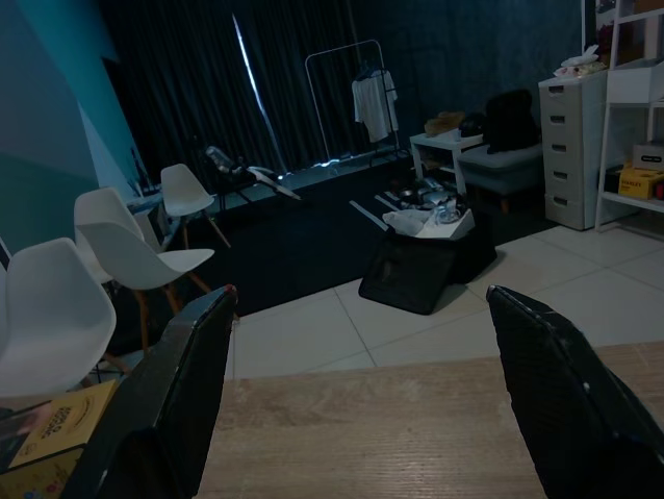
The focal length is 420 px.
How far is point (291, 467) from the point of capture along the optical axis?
332 mm

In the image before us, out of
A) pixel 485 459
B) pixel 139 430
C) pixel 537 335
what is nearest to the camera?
pixel 139 430

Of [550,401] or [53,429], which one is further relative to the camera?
[53,429]

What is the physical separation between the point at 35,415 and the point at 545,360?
461 millimetres

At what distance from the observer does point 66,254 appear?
135.9 cm

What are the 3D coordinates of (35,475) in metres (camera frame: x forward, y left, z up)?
(0.328, 0.235, -0.179)

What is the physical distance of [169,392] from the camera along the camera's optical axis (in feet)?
0.224

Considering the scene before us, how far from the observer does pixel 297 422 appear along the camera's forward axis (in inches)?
14.85

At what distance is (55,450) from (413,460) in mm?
286

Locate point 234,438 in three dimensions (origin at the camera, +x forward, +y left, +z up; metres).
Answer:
(0.376, 0.089, -0.172)

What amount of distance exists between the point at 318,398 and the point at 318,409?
0.62 inches

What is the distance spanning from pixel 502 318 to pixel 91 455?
0.089m

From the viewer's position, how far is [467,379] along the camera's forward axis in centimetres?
37.5

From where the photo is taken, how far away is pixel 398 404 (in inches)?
14.49

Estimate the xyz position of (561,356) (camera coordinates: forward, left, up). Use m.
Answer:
(0.076, -0.042, -0.020)

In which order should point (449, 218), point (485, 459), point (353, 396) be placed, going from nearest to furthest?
point (485, 459), point (353, 396), point (449, 218)

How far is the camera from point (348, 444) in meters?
0.340

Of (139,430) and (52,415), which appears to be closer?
(139,430)

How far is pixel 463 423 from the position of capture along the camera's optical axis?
0.333 meters

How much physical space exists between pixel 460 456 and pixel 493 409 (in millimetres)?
55

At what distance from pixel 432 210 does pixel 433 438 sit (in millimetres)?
1557

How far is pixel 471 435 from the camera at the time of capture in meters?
0.319

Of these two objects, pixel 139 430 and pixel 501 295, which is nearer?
pixel 139 430
